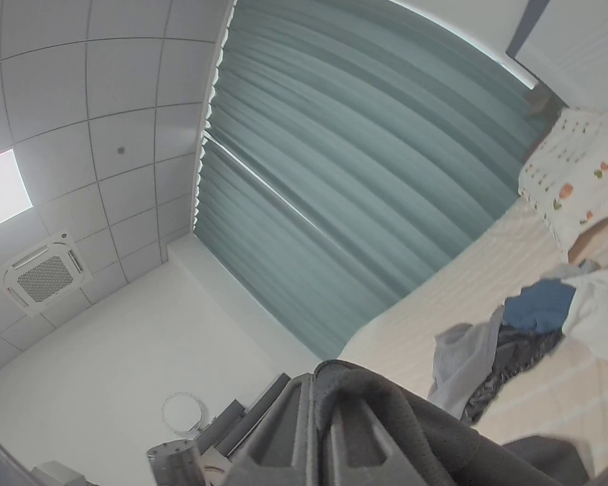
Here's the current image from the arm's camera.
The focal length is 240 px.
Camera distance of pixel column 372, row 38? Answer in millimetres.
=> 1188
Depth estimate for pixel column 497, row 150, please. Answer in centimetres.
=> 108
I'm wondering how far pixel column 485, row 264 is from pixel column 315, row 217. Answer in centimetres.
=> 144
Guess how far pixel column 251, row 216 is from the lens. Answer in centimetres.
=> 253
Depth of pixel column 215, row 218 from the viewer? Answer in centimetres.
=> 298
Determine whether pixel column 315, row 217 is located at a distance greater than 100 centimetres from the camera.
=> Yes
